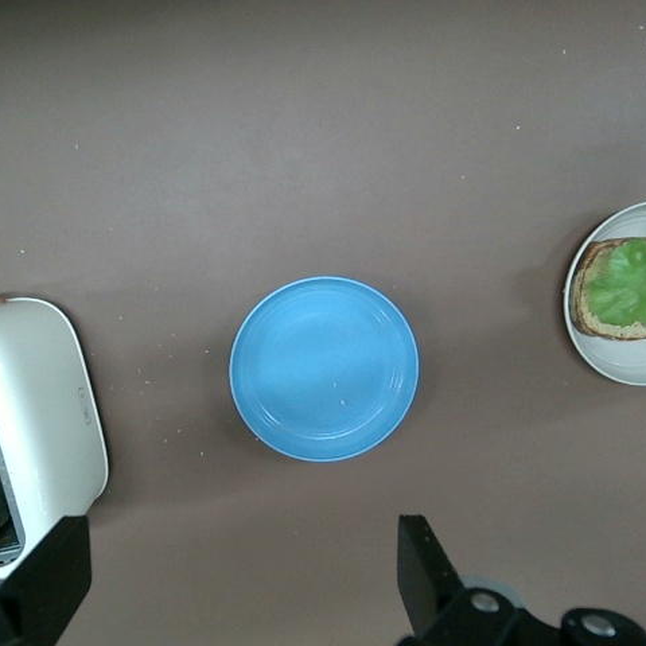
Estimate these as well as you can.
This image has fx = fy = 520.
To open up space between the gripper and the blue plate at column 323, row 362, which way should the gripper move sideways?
Left.

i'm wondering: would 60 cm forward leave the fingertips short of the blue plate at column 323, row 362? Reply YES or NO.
NO.

